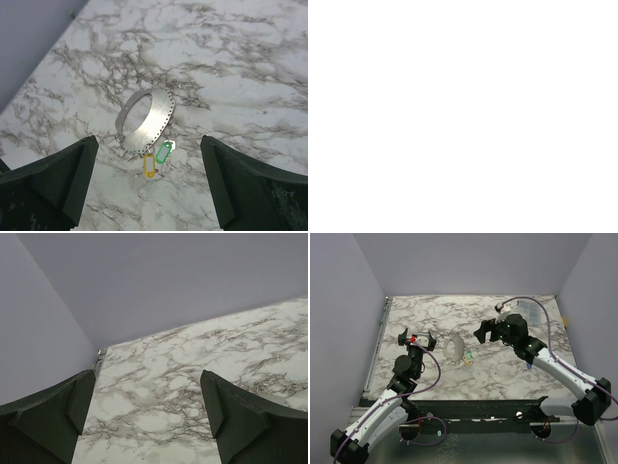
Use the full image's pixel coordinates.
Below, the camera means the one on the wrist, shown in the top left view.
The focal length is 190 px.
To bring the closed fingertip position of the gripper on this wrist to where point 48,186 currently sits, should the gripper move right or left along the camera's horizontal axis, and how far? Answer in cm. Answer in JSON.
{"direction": "left", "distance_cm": 4.2}

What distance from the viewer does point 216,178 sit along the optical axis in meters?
0.114

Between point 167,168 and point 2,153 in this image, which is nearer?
point 167,168

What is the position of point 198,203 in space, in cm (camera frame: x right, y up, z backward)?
(8.0, -16.1, -34.7)

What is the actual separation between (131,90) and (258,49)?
0.309 m

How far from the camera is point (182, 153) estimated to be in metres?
0.386

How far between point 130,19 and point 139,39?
0.304ft

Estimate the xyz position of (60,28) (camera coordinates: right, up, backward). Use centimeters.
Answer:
(-34.2, 31.8, -67.1)

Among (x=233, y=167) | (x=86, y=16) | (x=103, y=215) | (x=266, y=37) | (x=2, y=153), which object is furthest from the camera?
(x=86, y=16)

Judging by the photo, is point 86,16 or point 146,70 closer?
point 146,70

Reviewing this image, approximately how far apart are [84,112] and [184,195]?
31.9cm

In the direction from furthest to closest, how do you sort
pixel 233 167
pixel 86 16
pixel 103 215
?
pixel 86 16, pixel 103 215, pixel 233 167

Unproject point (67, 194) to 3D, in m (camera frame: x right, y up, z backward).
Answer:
(-0.047, -0.042, -0.100)

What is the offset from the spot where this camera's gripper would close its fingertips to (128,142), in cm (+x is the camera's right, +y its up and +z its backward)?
(-5.6, -3.8, -27.7)

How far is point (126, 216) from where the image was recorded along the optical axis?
0.374m

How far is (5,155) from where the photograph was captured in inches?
20.42

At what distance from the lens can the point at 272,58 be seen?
0.402m

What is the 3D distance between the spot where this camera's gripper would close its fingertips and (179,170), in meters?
0.250

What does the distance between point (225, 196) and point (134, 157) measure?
0.327 metres

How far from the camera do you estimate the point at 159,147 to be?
15.92 inches

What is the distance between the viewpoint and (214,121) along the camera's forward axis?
1.281 feet

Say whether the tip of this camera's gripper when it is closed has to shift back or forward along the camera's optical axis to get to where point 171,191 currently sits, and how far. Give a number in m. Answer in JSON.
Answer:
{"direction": "forward", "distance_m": 0.218}

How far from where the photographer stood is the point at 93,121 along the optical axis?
1.555 feet

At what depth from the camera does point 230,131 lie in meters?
0.375

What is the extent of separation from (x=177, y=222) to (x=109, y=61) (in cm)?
42.9

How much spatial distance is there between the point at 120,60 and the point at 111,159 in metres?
0.268
